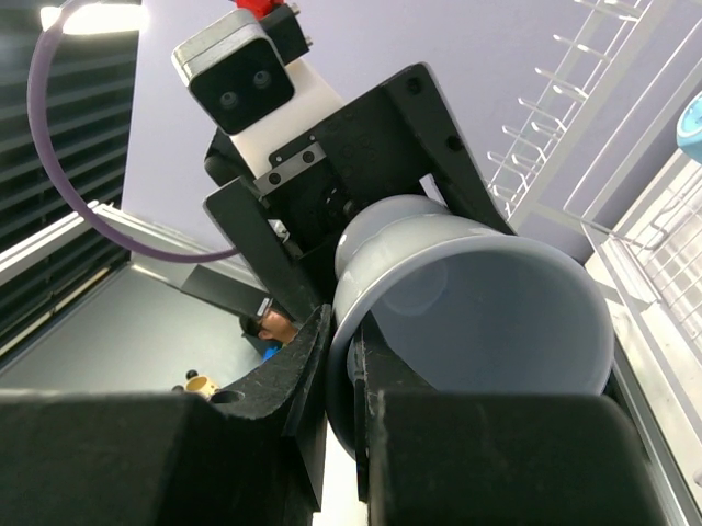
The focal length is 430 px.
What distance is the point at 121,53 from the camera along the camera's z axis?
252.6 cm

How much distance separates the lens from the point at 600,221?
68.0 cm

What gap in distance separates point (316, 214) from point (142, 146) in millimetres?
735

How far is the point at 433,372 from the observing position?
177mm

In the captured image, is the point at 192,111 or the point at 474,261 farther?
the point at 192,111

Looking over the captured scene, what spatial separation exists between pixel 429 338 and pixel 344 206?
3.03 inches

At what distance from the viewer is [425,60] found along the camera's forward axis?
66.6 cm

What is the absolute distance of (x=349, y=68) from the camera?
0.692 m

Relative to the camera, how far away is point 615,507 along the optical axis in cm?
2.8

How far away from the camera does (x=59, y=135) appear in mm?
2295

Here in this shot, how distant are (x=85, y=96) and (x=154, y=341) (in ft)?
5.160

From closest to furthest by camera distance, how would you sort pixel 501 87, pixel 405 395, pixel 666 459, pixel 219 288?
pixel 405 395, pixel 666 459, pixel 501 87, pixel 219 288

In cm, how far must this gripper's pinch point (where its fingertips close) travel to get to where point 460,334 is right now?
6.3

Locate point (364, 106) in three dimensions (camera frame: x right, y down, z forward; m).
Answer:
(0.002, -0.072, 0.200)

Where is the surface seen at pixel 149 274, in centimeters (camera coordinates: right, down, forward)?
(-167.5, 11.2, 342.2)

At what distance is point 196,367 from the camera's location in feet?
9.344

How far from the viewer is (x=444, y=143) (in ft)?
0.614

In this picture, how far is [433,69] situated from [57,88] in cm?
231.6

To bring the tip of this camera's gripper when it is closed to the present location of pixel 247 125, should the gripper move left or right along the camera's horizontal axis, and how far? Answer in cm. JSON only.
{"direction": "left", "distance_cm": 4.9}

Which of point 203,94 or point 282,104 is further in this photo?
point 282,104

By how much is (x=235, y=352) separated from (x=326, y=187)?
304.3 centimetres

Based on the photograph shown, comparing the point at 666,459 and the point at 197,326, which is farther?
the point at 197,326

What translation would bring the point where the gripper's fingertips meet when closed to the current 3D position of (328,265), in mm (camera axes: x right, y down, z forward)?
(-9, -16, 56)

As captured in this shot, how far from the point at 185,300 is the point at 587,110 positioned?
10.983ft

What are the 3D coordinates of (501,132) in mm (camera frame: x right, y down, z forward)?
(232, -209, 699)

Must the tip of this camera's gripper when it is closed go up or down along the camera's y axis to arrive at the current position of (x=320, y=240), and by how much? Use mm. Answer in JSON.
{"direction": "up", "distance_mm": 29}

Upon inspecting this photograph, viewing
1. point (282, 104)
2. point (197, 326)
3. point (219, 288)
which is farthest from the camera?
point (197, 326)
